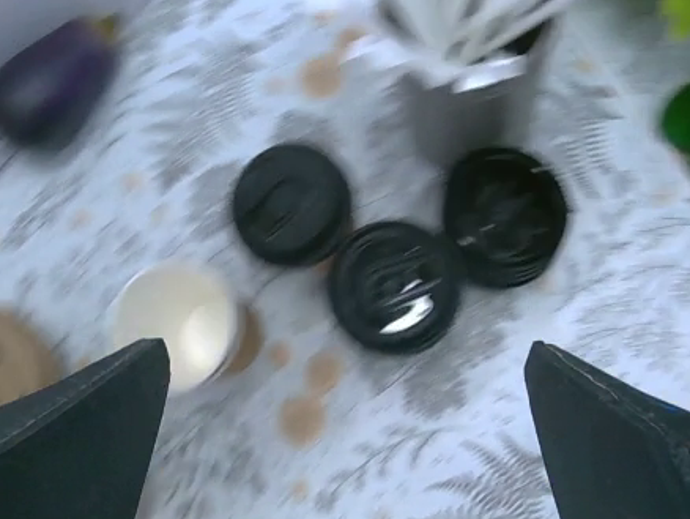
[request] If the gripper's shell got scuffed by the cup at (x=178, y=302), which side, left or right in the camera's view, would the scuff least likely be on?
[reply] right
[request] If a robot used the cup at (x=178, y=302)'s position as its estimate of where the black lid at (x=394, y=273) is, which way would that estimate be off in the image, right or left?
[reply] left
